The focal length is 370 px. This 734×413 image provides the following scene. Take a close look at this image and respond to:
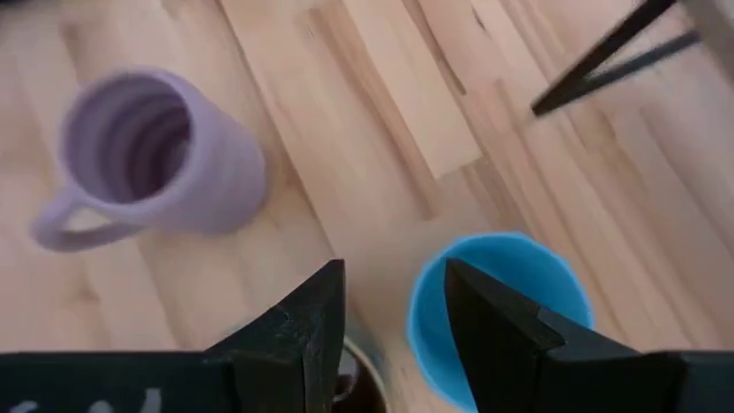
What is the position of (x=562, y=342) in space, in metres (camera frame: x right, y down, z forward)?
(0.033, 0.022, 0.061)

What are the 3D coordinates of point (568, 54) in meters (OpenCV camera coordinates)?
(0.161, -0.121, 0.290)

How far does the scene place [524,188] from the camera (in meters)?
0.28

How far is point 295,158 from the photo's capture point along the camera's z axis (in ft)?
0.96

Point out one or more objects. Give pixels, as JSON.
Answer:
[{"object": "upright blue mug", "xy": [539, 273]}]

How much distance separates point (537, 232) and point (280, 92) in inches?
8.95

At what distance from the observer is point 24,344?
290mm

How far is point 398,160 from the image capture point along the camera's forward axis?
28.8 cm

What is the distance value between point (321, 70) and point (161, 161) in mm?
140

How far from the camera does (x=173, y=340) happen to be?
28.1cm

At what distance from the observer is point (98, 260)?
0.29 m

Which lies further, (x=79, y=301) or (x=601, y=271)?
(x=79, y=301)

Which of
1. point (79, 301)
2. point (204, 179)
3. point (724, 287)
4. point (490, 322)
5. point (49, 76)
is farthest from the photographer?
point (49, 76)

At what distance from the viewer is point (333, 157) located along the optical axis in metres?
0.29

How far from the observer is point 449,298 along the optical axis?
101 mm

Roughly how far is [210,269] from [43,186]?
0.16 m

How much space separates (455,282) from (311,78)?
0.821 ft

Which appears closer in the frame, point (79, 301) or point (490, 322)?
point (490, 322)
